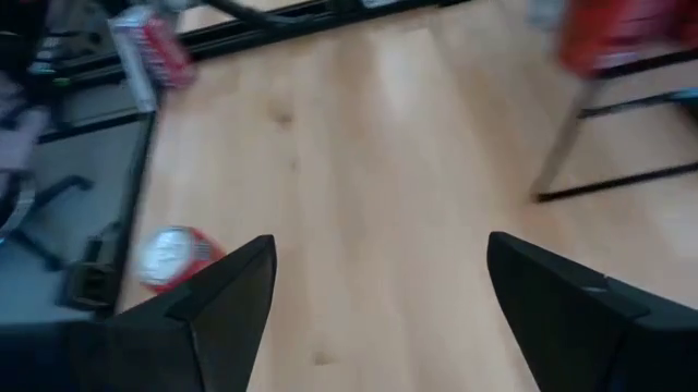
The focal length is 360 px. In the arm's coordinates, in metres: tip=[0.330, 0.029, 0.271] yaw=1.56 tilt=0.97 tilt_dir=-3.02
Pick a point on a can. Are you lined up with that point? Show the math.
Can: pixel (180, 250)
Where the gripper would land if lowered vertically: (418, 378)
Gap right in the picture ≈ -0.190 m
Gap up in the picture ≈ 0.088 m
Picture right, in the arm's axes = (cos(yaw), sin(yaw)) = (cos(1.56), sin(1.56)) = (0.011, 1.000)
Picture up, in the arm's axes = (-sin(yaw), cos(yaw)) = (-1.000, 0.011)
Move = gap right × picture right + gap up × picture up = -0.190 × (0.011, 1.000) + 0.088 × (-1.000, 0.011) = (-0.090, -0.189) m
Target = tip + move = (0.330, 0.029) + (-0.090, -0.189) = (0.240, -0.160) m
Length of the move = √((-0.090)² + (-0.189)²) = 0.209 m
Lined up (within 0.02 m)? 0.209 ≥ 0.02, so no
